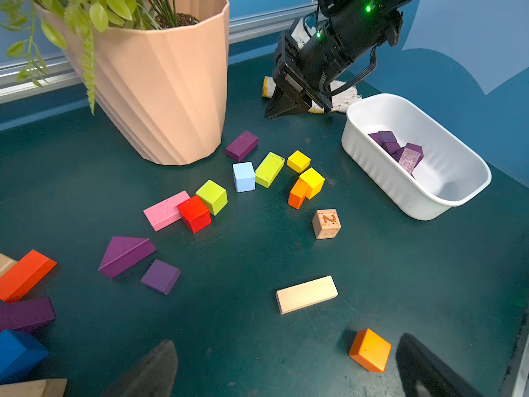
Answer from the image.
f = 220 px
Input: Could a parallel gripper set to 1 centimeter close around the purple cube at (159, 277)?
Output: no
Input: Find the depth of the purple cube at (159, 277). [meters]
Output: Depth: 0.255 meters.
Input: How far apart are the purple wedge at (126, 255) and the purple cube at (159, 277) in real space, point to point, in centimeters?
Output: Approximately 4.4 centimeters.
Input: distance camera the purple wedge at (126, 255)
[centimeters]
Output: The depth is 25.3 centimeters.
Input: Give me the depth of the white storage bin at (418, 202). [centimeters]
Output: Roughly 34.2 centimeters.
